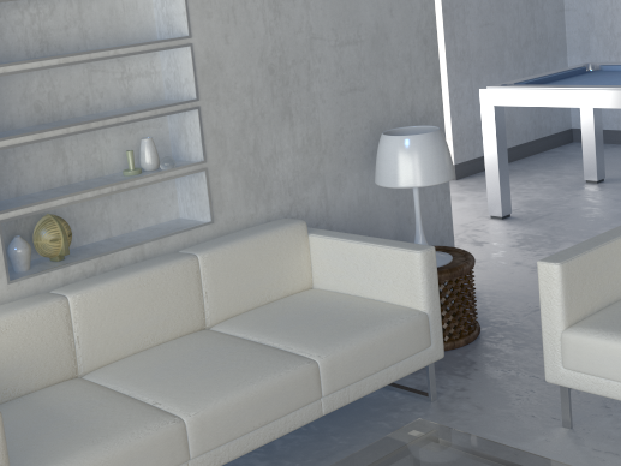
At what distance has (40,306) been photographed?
3.56 metres

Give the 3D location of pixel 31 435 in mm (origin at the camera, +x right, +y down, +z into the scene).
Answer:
(-834, 604, 3195)

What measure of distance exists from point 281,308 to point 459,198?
3.44 m

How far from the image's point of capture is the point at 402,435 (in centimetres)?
342

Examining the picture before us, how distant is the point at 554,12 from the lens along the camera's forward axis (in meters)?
8.64

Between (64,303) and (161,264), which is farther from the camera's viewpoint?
(161,264)

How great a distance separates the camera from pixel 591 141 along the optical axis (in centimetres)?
734

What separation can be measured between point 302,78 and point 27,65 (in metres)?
1.33

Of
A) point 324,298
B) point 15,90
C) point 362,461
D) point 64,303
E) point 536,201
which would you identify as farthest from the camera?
point 536,201

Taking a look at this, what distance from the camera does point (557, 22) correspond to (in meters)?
8.68

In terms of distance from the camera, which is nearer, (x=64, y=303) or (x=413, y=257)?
(x=64, y=303)

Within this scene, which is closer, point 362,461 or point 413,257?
point 362,461

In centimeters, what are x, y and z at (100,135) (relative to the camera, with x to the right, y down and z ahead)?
(-83, -39, 416)

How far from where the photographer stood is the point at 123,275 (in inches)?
149

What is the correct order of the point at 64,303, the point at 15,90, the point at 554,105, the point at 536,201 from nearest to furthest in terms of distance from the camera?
the point at 64,303, the point at 15,90, the point at 554,105, the point at 536,201

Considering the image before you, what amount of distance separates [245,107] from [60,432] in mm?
1700

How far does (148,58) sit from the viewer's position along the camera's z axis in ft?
14.0

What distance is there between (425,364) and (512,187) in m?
3.71

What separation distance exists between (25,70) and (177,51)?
0.74 metres

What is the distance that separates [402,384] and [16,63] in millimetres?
1947

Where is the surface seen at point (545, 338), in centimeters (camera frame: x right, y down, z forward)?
(81, 36, 375)

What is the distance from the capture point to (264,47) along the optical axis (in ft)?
14.5

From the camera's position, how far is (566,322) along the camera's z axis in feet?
12.1
